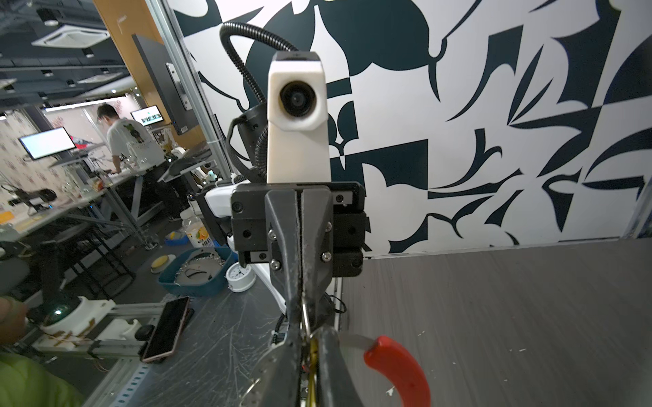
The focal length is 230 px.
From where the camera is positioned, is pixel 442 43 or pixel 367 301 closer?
pixel 442 43

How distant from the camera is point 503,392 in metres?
0.37

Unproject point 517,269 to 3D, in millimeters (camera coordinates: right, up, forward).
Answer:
(486, -141, 535)

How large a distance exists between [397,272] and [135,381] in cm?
69.0

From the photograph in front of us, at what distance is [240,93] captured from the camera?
22.99 inches

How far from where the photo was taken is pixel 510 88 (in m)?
0.48

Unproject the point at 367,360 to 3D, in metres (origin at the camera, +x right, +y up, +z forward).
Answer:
(0.032, -0.082, 0.129)

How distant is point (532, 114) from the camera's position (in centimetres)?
50.2

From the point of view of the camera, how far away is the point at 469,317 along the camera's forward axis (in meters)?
0.48

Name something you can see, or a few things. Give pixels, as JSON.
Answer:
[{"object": "red sleeve", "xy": [398, 366]}]

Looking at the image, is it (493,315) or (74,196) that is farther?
(74,196)

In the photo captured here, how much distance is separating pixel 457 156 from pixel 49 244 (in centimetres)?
112.8

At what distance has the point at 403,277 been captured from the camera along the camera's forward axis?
0.60 m

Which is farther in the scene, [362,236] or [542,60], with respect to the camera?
[542,60]

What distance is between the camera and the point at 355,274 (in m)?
0.18

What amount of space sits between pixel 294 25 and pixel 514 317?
72.6cm

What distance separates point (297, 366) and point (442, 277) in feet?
2.00

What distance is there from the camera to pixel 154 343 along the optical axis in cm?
58.8
